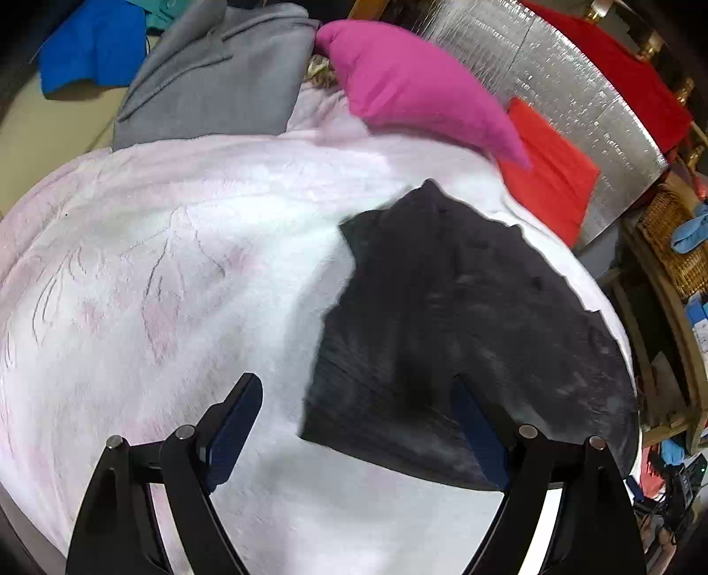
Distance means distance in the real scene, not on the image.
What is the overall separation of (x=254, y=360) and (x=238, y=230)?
105mm

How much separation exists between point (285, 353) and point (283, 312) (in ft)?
0.090

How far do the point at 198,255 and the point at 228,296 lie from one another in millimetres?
43

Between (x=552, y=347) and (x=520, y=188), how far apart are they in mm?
571

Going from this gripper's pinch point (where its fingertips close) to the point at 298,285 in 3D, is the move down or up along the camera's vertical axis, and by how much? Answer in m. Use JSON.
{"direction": "up", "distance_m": 0.047}

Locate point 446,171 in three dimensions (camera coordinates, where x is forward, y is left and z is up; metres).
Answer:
(0.387, -0.149, 0.216)

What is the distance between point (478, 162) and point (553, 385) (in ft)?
1.309

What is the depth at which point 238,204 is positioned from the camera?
0.678ft

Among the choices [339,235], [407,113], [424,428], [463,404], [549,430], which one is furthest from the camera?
[407,113]

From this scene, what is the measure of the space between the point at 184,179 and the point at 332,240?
16.0 cm

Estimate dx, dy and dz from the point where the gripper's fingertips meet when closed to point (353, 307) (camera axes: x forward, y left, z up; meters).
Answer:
(0.017, 0.001, 0.033)

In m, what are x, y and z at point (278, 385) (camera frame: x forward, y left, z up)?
(0.144, 0.043, -0.046)

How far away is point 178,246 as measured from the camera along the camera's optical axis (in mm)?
167

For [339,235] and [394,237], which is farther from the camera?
[339,235]

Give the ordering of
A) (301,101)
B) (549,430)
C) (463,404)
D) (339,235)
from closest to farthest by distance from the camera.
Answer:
(463,404), (549,430), (339,235), (301,101)

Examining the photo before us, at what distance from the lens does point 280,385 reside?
14.5cm

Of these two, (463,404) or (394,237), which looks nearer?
(463,404)

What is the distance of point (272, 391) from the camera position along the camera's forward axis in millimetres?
141

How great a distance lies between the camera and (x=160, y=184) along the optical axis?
0.626 feet

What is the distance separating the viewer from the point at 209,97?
233 millimetres

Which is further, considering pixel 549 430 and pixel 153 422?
pixel 549 430

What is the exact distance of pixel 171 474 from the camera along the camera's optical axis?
0.049 meters

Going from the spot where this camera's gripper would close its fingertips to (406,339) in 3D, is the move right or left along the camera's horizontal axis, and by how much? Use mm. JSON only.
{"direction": "right", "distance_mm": 27}

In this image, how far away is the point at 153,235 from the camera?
16.4 centimetres

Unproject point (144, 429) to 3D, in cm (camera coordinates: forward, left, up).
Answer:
(10.2, 11.3, -6.8)

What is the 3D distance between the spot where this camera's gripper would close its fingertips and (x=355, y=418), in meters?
0.022

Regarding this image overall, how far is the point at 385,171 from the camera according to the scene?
1.182 feet
